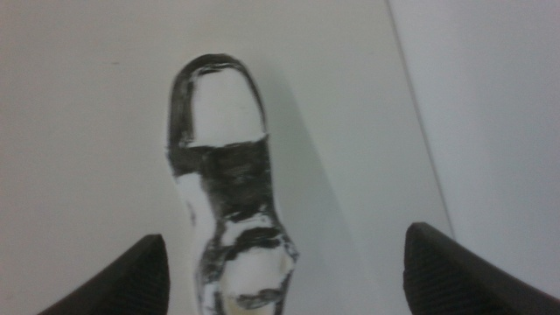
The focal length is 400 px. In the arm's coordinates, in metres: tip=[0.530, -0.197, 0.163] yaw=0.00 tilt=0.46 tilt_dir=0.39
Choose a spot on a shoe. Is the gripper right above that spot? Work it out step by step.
Shoe: pixel (229, 192)
Going straight down, the gripper lands at: (221, 190)
Error right in the picture ≈ 0.004 m
Error up in the picture ≈ -0.001 m
Picture right, in the arm's axes = (cos(yaw), sin(yaw)) = (cos(0.00), sin(0.00)) = (1.000, 0.000)
Picture up, in the arm's axes = (-sin(yaw), cos(yaw)) = (0.000, 1.000)
Move = error right × picture right + error up × picture up = 0.004 × (1.000, 0.000) + (-0.001) × (0.000, 1.000) = (0.004, -0.001) m
Target = tip + move = (0.530, -0.197) + (0.004, -0.001) = (0.534, -0.198) m
Length of the move = √(0.004² + (-0.001)²) = 0.004 m
Lined up (within 0.02 m)? 0.004 < 0.02, so yes
